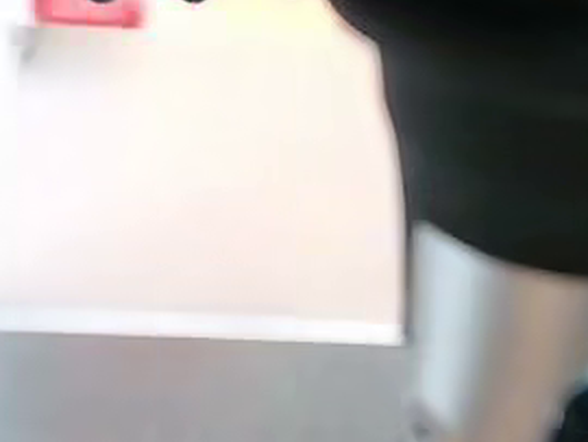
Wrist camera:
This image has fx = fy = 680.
Q: Estimate depth: the surface at column 523, row 362.
A. 8.0 centimeters
B. 18.8 centimeters
C. 12.3 centimeters
A: A
Q: Estimate depth: the surface at column 534, row 412.
A. 1.9 centimeters
B. 8.4 centimeters
C. 4.0 centimeters
D. 17.6 centimeters
A: B
Q: Estimate depth: the surface at column 497, row 140.
A. 6.6 centimeters
B. 3.4 centimeters
A: A
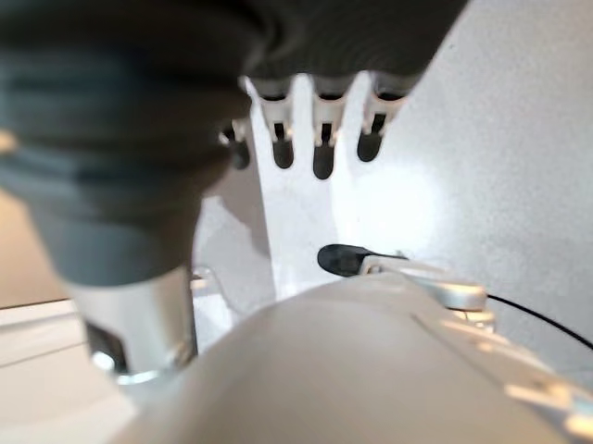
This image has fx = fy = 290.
Q: Estimate depth: the surface at column 584, row 171.
A. 87.5 centimeters
B. 151.8 centimeters
C. 50.5 centimeters
A: C
Q: Estimate depth: the surface at column 586, row 263.
A. 110.0 centimeters
B. 51.1 centimeters
C. 23.7 centimeters
D. 236.7 centimeters
A: B
Q: Estimate depth: the surface at column 43, row 378.
A. 39.9 centimeters
B. 21.2 centimeters
C. 11.3 centimeters
D. 6.0 centimeters
A: A
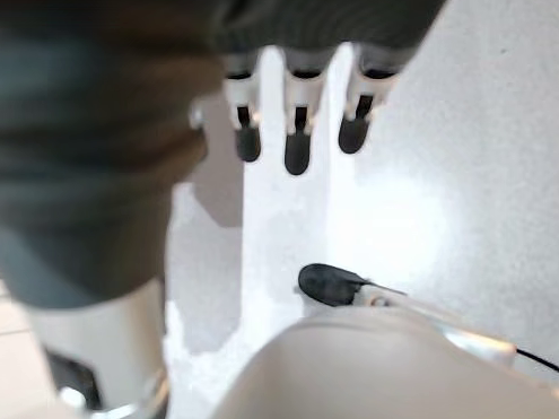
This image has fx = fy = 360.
Q: Estimate depth: the surface at column 524, row 137.
A. 122.3 centimeters
B. 61.5 centimeters
C. 243.0 centimeters
A: B
Q: Estimate depth: the surface at column 494, row 112.
A. 43.6 centimeters
B. 63.5 centimeters
A: B
Q: Estimate depth: the surface at column 481, row 363.
A. 16.6 centimeters
B. 30.6 centimeters
A: A
